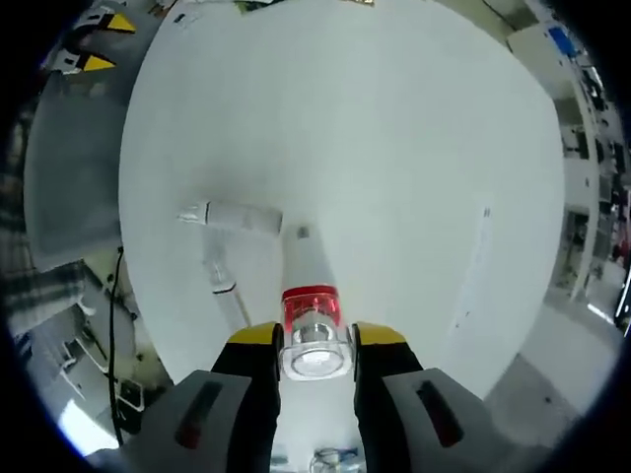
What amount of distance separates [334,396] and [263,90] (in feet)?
1.798

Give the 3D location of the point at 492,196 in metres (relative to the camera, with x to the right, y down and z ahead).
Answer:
(0.316, -0.066, 0.274)

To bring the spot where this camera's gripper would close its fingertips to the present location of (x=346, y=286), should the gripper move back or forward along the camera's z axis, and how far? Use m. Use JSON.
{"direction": "forward", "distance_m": 0.149}

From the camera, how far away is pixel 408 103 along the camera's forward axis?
229 mm

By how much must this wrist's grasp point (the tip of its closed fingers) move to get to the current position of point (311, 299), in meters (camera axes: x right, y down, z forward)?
(-0.015, -0.013, 0.003)

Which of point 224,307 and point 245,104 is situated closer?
point 245,104

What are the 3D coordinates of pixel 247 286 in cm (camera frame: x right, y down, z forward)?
(-9.3, 7.2, 26.4)

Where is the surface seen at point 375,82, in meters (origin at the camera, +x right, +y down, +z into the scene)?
(0.078, -0.202, 0.218)

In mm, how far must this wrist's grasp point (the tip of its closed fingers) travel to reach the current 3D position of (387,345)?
50

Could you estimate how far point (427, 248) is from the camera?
0.913 feet

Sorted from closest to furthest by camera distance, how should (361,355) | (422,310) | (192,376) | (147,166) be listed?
(192,376) < (361,355) < (147,166) < (422,310)

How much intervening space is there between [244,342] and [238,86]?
0.902 ft

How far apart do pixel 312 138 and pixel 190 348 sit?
0.390 m

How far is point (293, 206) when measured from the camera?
0.808 feet

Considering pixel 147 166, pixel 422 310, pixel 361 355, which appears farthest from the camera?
pixel 422 310

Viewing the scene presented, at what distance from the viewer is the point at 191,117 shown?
0.674 feet

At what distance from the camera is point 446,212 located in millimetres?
269

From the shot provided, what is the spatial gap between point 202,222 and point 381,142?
23.6 cm

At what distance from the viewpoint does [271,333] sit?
9.6cm

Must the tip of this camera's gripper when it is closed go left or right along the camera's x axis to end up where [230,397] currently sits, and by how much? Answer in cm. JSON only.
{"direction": "left", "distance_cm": 3.9}

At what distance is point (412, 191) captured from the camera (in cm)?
25.7

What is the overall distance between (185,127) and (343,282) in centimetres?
29.9

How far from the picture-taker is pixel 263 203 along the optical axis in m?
0.242

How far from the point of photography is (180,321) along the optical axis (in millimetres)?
267

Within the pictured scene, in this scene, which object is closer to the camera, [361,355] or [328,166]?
[361,355]

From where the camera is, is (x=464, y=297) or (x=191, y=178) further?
(x=464, y=297)

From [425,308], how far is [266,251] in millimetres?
273
